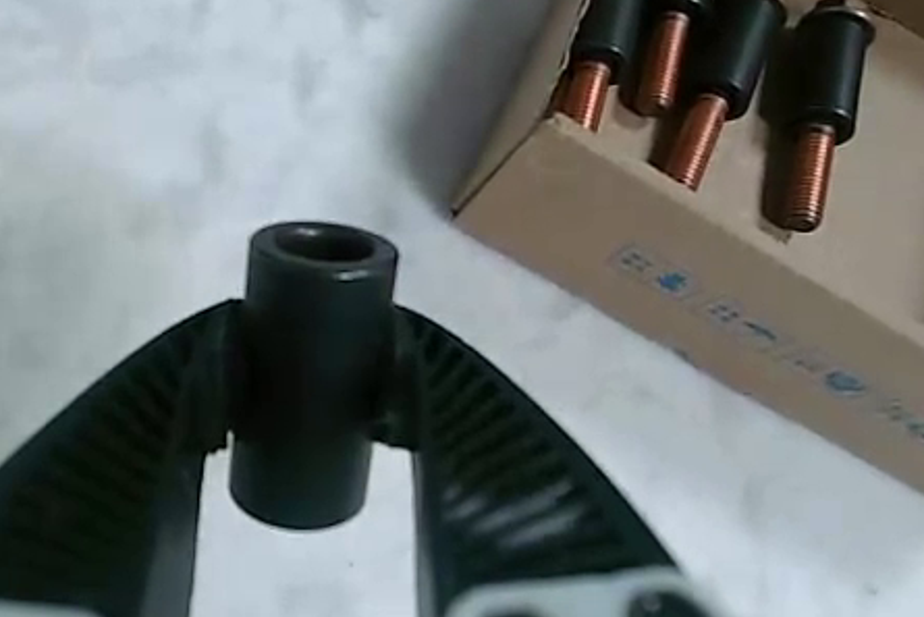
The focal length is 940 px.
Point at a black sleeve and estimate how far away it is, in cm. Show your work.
Pixel: (310, 368)
Endpoints: (243, 372), (392, 381)
Size in the image = sqrt((392 - 243)^2 + (381 - 372)^2) = 149 px
Real size ≈ 2.0 cm
Distance from the camera = focal length * real size / size in the image = 940 * 2.0 / 149 = 12.6 cm
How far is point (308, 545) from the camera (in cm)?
19.4
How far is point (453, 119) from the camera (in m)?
0.245
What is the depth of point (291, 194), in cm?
22.8
